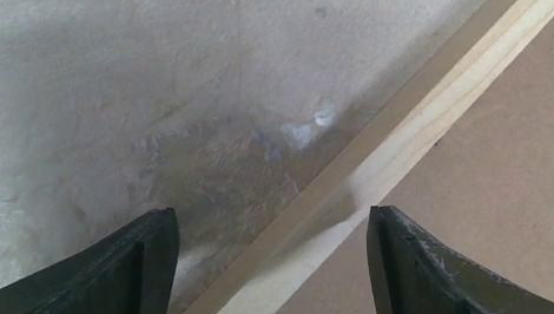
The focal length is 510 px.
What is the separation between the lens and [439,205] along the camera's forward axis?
7.30 inches

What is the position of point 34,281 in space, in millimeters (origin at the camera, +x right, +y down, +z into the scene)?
(-43, 22, 92)

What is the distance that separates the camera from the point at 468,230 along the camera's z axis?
19.2 cm

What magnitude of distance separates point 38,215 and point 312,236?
0.079 meters

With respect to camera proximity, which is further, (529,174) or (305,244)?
(529,174)

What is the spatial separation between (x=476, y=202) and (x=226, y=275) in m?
0.098

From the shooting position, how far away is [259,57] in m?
0.153

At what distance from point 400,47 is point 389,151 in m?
0.036

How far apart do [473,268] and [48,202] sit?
110 millimetres

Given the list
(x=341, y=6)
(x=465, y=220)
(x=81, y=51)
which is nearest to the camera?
(x=81, y=51)

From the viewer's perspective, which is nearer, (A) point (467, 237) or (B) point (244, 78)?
(B) point (244, 78)

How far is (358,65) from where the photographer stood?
0.164m

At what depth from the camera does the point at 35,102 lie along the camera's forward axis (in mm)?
135

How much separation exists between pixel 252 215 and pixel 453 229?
7.9 centimetres

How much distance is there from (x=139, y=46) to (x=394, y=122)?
8.2cm

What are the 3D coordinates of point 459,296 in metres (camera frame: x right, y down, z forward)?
(0.030, 0.023, 0.082)

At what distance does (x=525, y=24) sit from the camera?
0.168 meters

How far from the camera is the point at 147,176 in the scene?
0.491ft

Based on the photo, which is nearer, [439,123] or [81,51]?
[81,51]

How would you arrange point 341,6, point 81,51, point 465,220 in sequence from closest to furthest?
point 81,51 < point 341,6 < point 465,220

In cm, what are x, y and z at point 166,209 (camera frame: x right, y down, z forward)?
(-3.0, 1.4, 14.2)

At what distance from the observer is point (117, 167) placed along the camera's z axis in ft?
0.479

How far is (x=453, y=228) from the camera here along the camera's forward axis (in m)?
0.189
